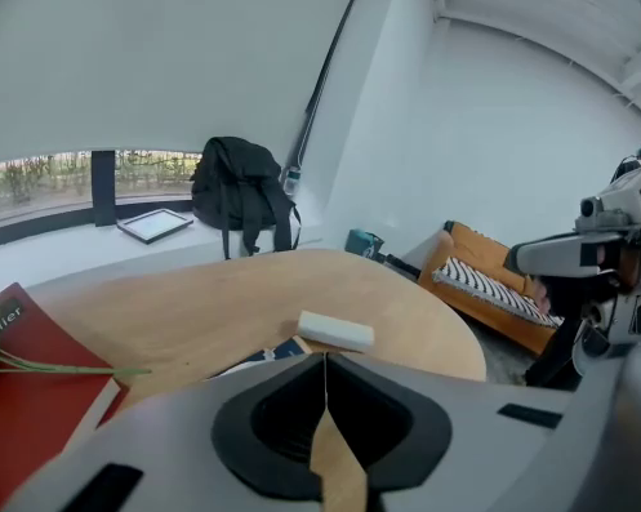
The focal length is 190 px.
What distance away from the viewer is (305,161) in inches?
40.75

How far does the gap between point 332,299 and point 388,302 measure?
0.133 m

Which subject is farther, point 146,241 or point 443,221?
point 443,221

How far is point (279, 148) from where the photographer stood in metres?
0.915

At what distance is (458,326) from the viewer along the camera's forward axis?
36.5 centimetres

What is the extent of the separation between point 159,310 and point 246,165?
0.582m

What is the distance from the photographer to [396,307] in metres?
0.382

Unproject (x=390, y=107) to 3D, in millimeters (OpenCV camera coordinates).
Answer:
(462, -999, 1080)

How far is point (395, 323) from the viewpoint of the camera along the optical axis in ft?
1.087

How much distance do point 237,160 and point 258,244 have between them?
30.9 centimetres

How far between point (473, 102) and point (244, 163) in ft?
6.517

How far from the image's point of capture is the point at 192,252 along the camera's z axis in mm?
503

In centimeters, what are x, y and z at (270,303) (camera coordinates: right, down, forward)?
(-7.9, 7.5, 29.4)

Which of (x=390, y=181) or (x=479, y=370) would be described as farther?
(x=390, y=181)

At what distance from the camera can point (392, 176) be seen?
1716 millimetres

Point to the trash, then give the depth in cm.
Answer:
(284, 350), 19.0 cm

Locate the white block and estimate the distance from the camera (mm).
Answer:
[335,332], 228 mm

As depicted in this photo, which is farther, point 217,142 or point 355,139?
point 355,139

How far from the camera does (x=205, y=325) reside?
218 mm
